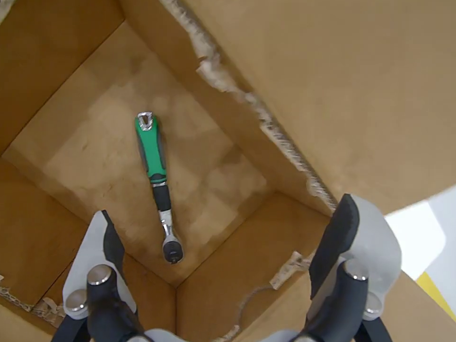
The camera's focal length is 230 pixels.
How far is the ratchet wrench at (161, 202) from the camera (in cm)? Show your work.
Actual size ≈ 20.3 cm
Endpoints: (144, 111), (173, 264)
Apparent size = √((173 - 144)² + (264 - 111)²) = 156 px
Depth = focal length × actual size / apparent size = 230 × 20.3 / 156 = 29.9 cm
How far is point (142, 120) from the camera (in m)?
0.27
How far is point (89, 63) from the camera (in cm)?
25.3
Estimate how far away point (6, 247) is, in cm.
18.8
